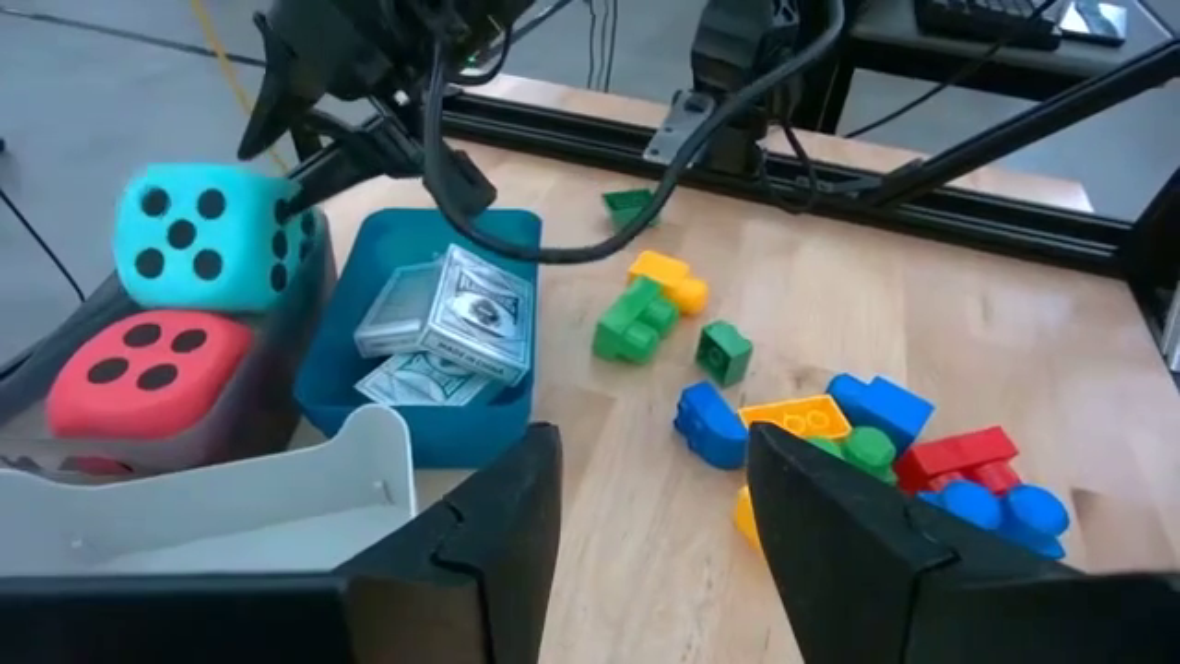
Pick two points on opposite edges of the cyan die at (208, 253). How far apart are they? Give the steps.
Real span ≈ 7.9 cm
Opposite edges: (205, 308), (213, 164)
Span in pixels = √((213 − 205)² + (308 − 164)²) = 144 px
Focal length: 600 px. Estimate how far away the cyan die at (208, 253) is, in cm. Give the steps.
Depth = focal length × real span / span in pixels = 600 × 7.9 / 144 = 32.9 cm
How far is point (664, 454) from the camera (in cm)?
37.0
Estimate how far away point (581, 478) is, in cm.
35.6
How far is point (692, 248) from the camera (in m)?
0.522
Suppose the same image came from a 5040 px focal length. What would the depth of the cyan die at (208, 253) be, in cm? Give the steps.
Depth = focal length × real span / span in pixels = 5040 × 7.9 / 144 = 276.5 cm
